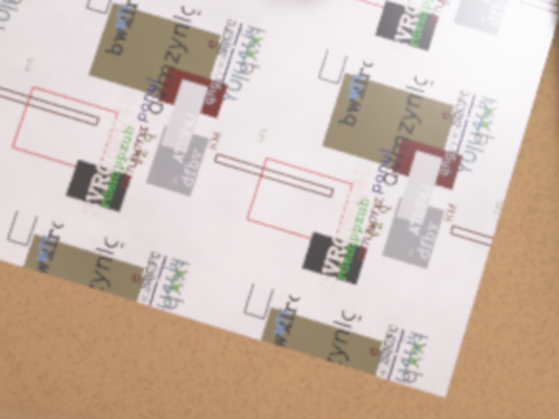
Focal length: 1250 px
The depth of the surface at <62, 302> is 61.4 cm.
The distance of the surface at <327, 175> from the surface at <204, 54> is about 8.6 cm.
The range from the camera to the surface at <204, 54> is 62.2 cm.
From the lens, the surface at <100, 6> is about 62.9 cm away.
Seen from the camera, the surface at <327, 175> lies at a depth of 61.1 cm.
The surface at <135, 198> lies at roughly 61.7 cm from the camera.
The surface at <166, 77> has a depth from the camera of 62.2 cm.
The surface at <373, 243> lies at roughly 60.5 cm from the camera.
